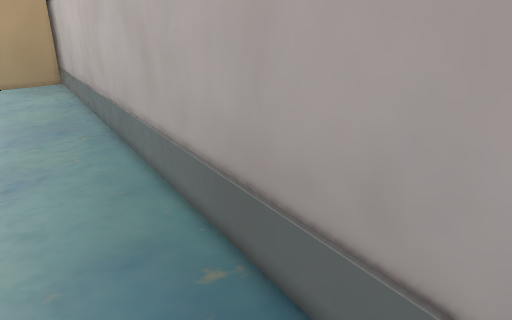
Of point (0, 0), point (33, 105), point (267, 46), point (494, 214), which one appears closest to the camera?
point (494, 214)

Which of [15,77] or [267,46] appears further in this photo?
[15,77]

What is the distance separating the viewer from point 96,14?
157.1 centimetres

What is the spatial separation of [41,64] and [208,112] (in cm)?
287.0

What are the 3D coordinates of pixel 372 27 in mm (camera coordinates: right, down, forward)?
(102, -116, 389)

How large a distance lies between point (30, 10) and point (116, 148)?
222.3 centimetres

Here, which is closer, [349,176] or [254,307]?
[349,176]

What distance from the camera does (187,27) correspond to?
0.793 meters

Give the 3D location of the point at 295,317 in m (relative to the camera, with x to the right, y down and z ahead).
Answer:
(0.050, 0.201, 0.569)

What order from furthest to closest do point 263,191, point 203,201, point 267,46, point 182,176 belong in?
1. point 182,176
2. point 203,201
3. point 263,191
4. point 267,46

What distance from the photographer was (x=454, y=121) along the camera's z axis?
0.333 metres

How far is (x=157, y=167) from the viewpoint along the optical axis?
1142mm

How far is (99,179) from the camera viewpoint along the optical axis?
1138 mm

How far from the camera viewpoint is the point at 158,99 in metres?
1.056

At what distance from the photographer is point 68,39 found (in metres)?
2.494

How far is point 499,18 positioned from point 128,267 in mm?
615

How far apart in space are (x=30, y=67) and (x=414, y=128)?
10.956ft

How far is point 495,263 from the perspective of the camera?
32.4 centimetres

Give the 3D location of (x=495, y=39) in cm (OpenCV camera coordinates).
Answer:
(15.7, -7.9, 29.2)

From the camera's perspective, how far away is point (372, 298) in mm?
443

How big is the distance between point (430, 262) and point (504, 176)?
4.31 inches

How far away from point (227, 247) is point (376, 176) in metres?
0.395

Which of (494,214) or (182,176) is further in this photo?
(182,176)
